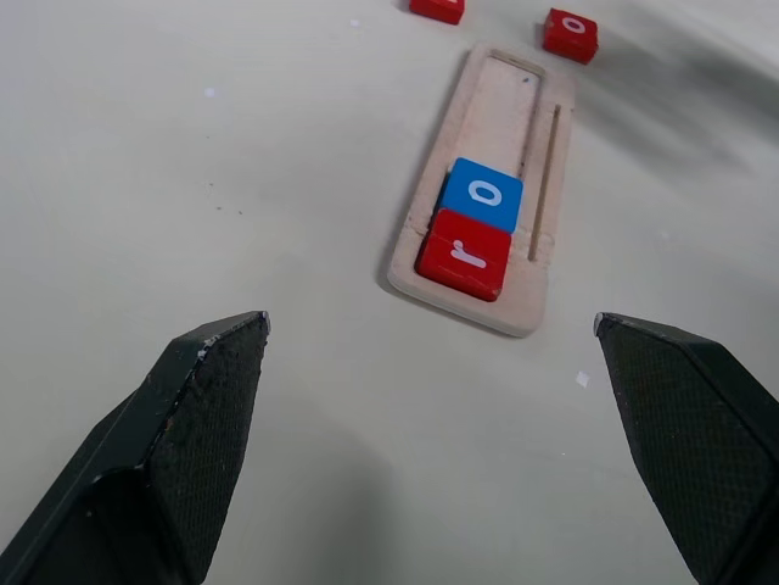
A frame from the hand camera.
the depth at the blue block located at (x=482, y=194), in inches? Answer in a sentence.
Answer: The camera is 8 inches from the blue block located at (x=482, y=194).
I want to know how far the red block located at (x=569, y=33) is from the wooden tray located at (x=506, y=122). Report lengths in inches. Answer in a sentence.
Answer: They're about 3 inches apart.
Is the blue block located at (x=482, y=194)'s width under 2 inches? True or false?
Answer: true
